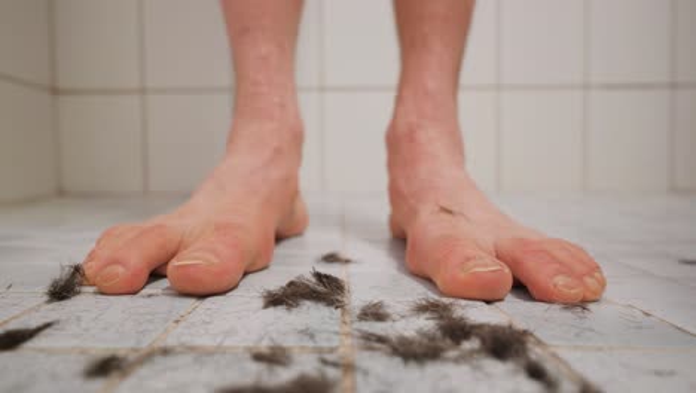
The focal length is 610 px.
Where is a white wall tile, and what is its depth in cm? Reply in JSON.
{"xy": [542, 140], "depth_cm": 101.9}
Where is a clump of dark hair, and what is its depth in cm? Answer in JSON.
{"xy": [409, 346], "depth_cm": 26.6}
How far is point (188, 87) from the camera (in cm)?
100.4
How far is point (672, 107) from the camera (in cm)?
100.5
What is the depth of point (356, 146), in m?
1.02
